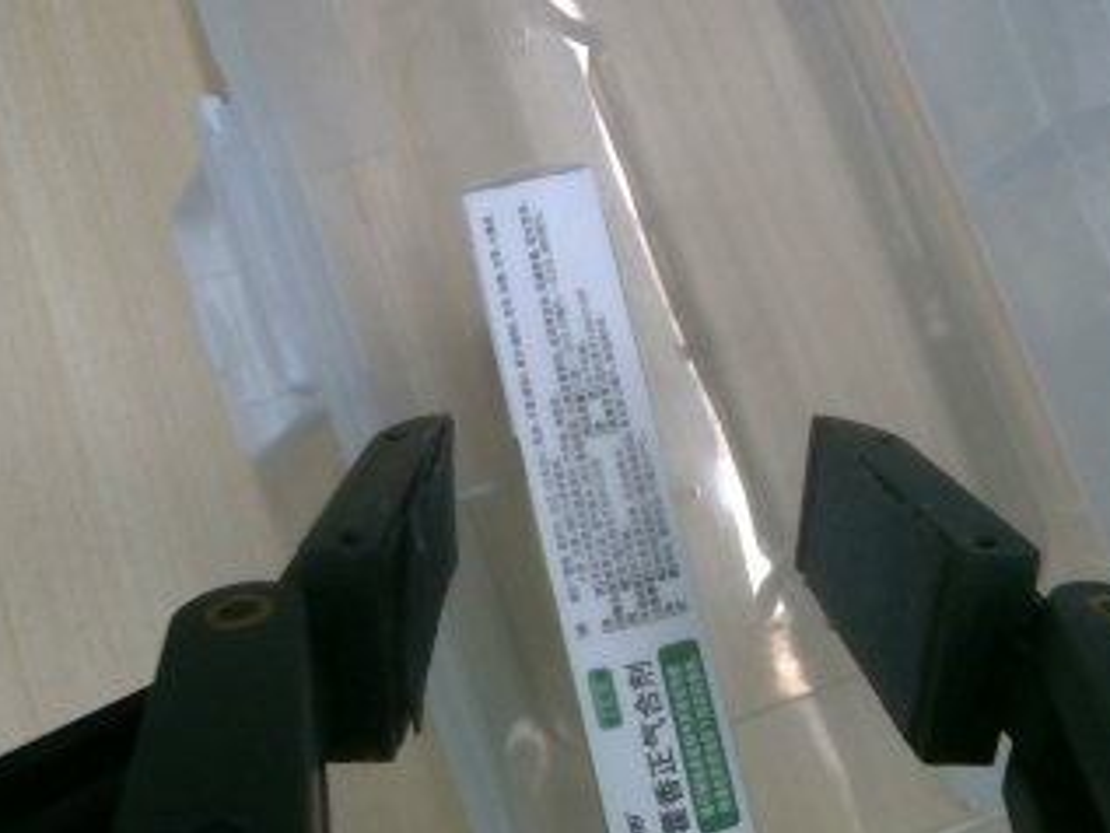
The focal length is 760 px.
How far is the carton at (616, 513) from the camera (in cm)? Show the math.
Actual span ~ 2.6 cm
Edge pixels: (540, 532), (669, 500)
Span in pixels = sqrt((669 - 540)**2 + (532 - 500)**2) = 133 px
Depth = focal length * actual span / span in pixels = 760 * 2.6 / 133 = 14.9 cm
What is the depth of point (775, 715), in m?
0.238
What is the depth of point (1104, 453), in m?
0.247
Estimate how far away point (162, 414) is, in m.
0.244
